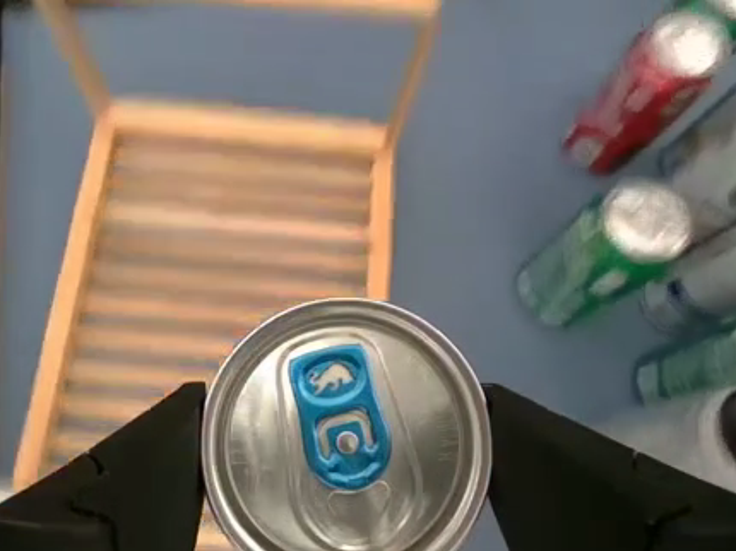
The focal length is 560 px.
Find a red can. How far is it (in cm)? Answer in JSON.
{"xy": [682, 50], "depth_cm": 40.6}
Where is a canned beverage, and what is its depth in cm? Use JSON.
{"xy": [613, 254], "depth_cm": 34.4}
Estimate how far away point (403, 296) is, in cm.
46.2
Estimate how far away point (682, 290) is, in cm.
41.4
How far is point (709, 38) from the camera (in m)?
0.407
